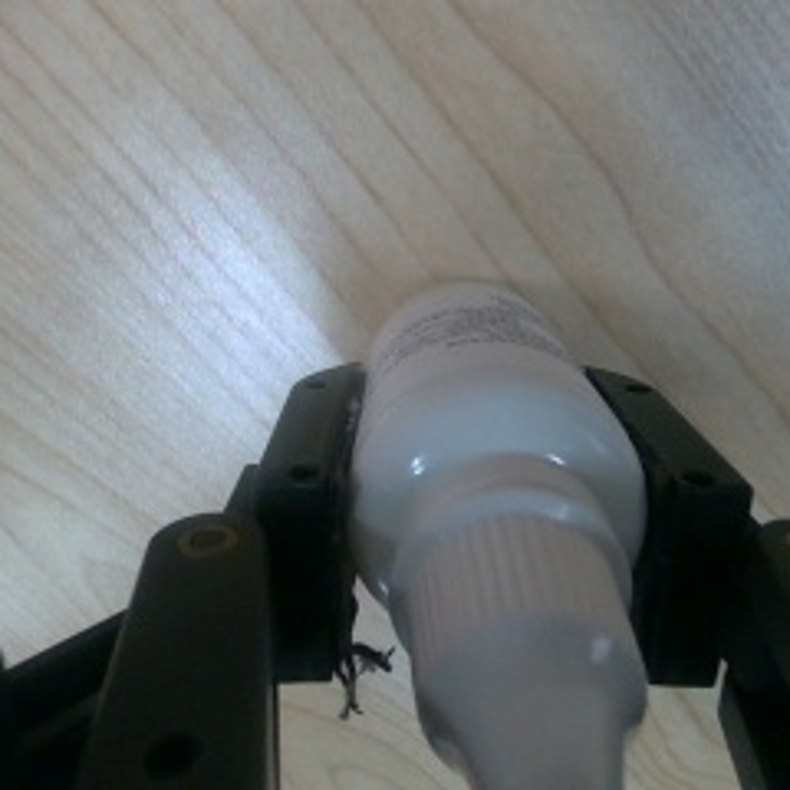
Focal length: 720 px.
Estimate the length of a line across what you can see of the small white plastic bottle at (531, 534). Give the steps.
True size ≈ 3.1 cm
Endpoints: (353, 534), (643, 534)
Apparent size = 643 − 353 = 290 px
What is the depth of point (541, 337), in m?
0.09
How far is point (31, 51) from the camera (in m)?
0.10
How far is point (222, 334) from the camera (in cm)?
11.8
